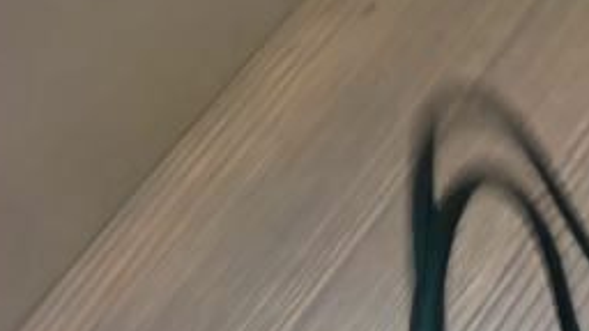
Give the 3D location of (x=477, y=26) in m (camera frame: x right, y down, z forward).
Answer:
(0.132, -0.101, 0.524)

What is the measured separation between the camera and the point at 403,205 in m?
0.479

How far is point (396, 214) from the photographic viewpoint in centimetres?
47.8

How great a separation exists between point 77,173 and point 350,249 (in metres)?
0.189

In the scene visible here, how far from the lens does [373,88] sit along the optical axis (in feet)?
1.748

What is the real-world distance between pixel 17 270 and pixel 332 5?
11.36 inches

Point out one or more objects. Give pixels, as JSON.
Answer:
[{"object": "loose cable", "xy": [419, 295]}]

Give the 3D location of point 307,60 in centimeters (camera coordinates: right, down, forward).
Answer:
(1.2, -7.8, 56.8)

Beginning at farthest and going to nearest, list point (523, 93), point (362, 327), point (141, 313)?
point (141, 313) > point (523, 93) > point (362, 327)

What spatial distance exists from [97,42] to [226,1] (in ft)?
0.327

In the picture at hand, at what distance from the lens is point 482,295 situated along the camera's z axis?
1.411 feet

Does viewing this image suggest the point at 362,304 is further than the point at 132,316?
No

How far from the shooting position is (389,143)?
0.505 meters

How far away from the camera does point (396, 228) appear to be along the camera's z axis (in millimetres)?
473

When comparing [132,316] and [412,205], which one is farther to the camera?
[132,316]

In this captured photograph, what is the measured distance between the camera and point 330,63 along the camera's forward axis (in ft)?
1.832

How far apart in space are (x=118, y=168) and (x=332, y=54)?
0.171 meters

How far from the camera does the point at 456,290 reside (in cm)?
43.8
